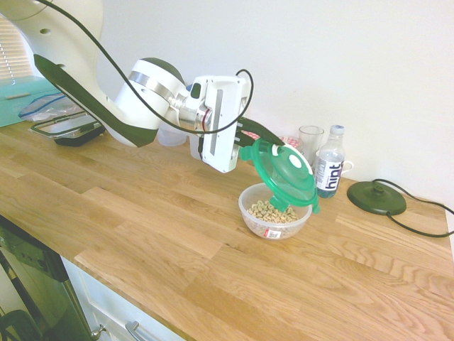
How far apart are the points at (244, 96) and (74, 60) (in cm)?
29.2
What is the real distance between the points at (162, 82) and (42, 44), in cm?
21.1
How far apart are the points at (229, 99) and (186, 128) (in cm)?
12.0
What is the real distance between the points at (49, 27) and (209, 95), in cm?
28.0
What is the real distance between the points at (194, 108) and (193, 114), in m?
0.013
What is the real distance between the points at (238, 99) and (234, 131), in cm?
6.4
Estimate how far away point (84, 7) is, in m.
0.325
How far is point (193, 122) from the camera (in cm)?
55.6
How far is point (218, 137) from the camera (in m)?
0.564
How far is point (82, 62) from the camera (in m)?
0.364
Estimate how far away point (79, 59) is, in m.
0.358
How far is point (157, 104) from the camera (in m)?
0.521
